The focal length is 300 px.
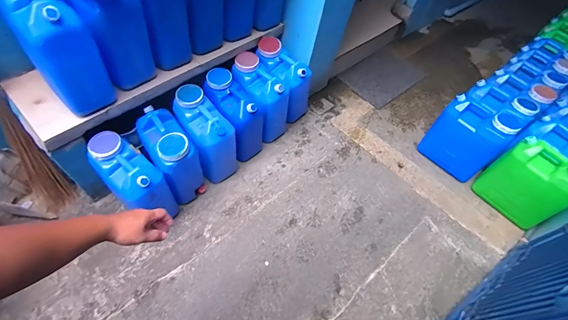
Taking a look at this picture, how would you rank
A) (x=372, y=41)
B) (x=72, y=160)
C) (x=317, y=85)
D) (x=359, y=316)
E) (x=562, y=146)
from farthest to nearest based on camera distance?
(x=372, y=41), (x=317, y=85), (x=562, y=146), (x=359, y=316), (x=72, y=160)

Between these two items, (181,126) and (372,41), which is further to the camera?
(372,41)

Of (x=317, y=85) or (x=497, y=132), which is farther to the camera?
(x=317, y=85)

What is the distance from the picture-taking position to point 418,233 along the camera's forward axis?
1556mm

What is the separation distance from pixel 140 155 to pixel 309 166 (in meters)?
0.868

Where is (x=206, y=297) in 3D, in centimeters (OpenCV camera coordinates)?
(-32.7, 57.3, 126.8)

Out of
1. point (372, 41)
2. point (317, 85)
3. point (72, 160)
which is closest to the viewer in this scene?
point (72, 160)

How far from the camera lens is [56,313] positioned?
119.9 cm

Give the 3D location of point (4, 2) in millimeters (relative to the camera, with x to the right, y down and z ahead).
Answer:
(-853, -481, 893)

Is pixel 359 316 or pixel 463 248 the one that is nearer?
pixel 359 316

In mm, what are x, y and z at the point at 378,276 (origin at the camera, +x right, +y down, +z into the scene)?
(430, 532, 1406)

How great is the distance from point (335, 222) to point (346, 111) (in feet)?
2.623

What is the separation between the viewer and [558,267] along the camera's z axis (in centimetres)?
102.3

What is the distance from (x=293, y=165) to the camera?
1696 millimetres

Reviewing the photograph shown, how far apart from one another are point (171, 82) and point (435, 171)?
1492 mm

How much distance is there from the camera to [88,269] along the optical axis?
129.9 cm

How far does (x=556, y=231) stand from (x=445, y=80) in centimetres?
129.0

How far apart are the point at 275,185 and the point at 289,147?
265 mm

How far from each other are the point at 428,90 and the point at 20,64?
2.306 meters

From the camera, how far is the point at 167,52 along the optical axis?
1.315 m

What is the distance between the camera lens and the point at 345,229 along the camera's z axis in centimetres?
150.2

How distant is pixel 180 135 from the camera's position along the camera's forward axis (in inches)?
47.90

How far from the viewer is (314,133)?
6.017ft
